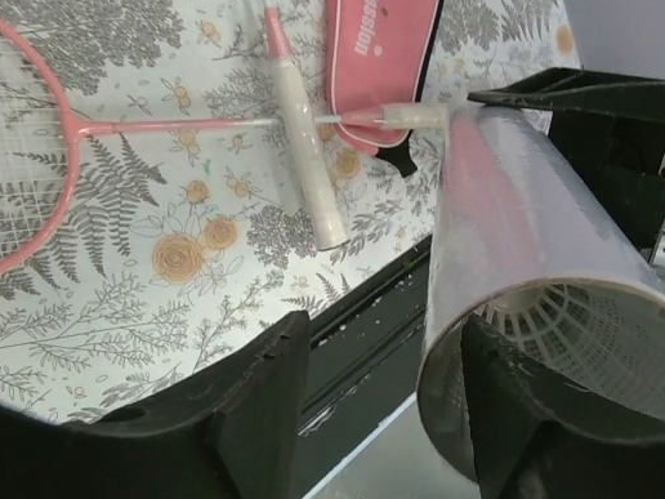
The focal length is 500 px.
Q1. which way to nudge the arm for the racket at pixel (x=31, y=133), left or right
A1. left

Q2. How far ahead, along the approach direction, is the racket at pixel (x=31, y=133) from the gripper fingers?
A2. 8.1 inches

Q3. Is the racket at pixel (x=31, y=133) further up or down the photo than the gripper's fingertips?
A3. up

